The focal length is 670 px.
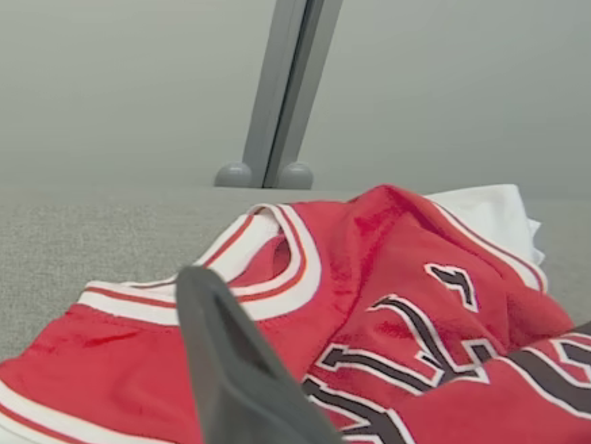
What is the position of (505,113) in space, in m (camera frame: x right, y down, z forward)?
(0.216, -0.117, 0.827)

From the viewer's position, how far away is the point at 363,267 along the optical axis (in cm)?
36.0

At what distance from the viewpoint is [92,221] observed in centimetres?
38.3

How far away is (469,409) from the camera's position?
246mm

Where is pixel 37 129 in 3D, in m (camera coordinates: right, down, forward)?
(-0.271, -0.102, 0.676)

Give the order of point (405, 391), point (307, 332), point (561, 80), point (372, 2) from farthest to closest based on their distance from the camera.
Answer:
point (561, 80)
point (372, 2)
point (307, 332)
point (405, 391)

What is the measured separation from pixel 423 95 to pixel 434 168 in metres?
0.10

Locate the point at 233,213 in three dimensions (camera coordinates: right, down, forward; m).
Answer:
(-0.039, -0.005, 0.427)

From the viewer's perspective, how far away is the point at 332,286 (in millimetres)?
348

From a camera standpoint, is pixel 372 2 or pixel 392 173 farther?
pixel 392 173

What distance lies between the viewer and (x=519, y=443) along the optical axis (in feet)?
0.77

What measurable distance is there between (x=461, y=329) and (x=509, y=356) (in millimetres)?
26

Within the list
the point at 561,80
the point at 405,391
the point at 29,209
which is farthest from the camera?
the point at 561,80

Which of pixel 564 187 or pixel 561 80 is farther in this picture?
pixel 564 187

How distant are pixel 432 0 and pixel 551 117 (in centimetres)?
20.6

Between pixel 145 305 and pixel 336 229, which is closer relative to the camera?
pixel 145 305

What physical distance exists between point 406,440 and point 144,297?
12.7 centimetres

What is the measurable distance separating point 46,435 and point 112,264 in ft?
0.43

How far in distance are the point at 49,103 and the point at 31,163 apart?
7.6 centimetres

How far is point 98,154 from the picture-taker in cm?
71.2

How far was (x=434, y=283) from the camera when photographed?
31.0 cm

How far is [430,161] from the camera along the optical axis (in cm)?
84.1

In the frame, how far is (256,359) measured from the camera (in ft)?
0.29
